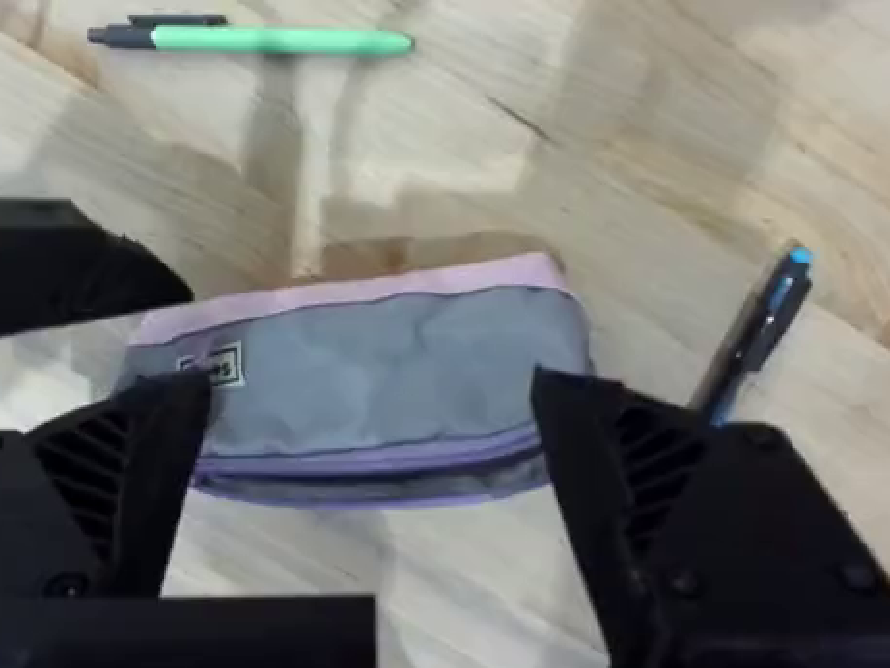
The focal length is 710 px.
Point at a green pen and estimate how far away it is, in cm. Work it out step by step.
Location: (161, 31)
Endpoints: (87, 31), (412, 38)
Size in the image = √((412 − 87)² + (38 − 31)²) = 325 px
Real size ≈ 14.6 cm
Distance from the camera = focal length × real size ÷ size in the image = 710 × 14.6 ÷ 325 = 31.9 cm
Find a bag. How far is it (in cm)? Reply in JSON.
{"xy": [371, 369], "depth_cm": 29.3}
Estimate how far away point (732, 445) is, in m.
0.136
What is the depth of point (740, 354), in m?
0.315
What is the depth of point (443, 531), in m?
0.400
